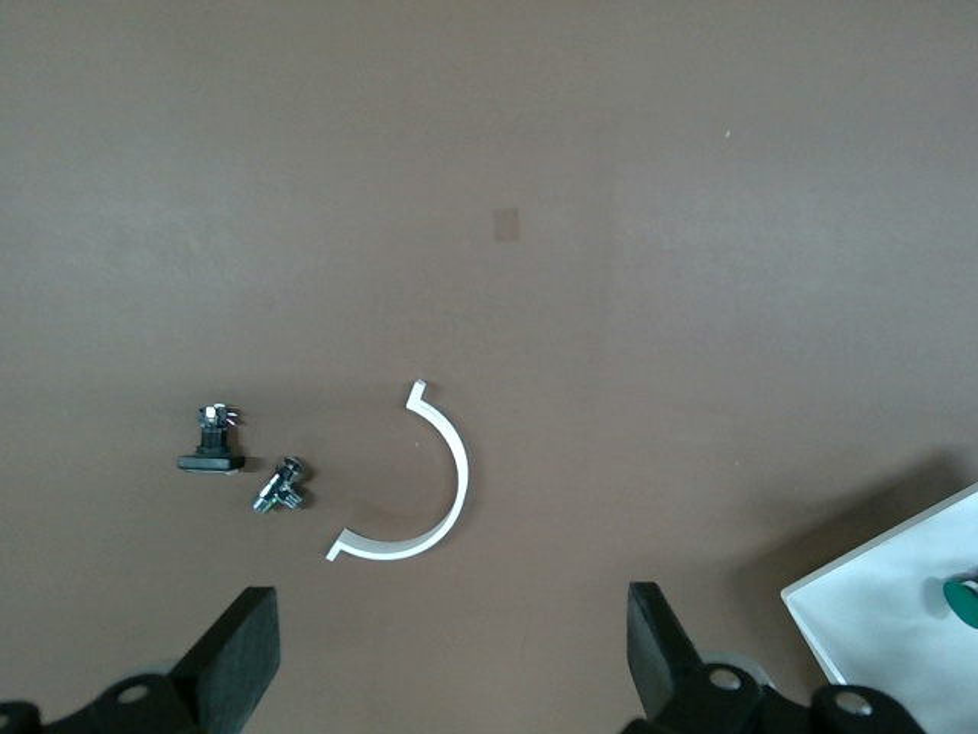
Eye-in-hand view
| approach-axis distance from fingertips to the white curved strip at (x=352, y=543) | 39.9 centimetres |
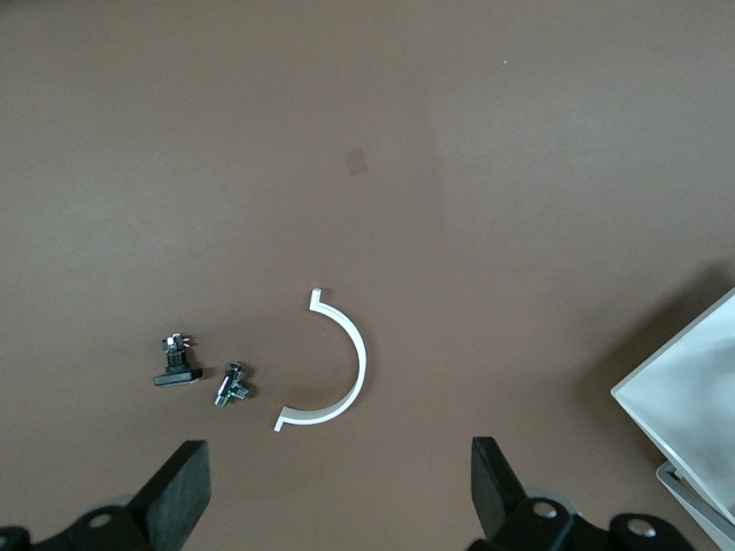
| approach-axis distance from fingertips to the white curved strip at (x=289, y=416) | 40.8 centimetres |
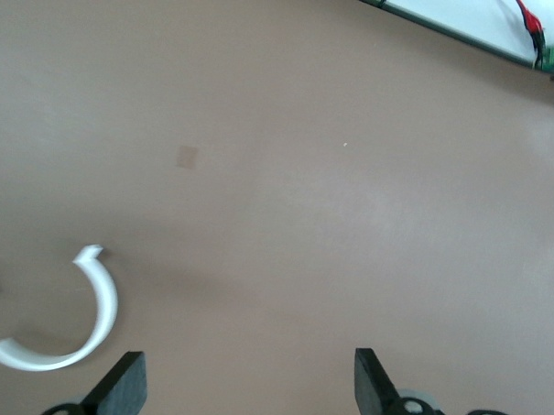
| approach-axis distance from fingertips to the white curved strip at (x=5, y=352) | 27.5 centimetres |
